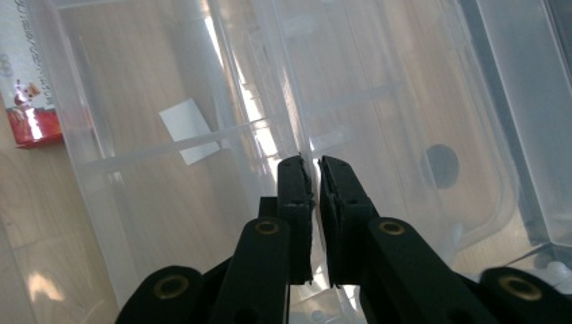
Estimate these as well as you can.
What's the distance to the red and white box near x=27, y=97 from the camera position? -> Looks like 21.3 centimetres.
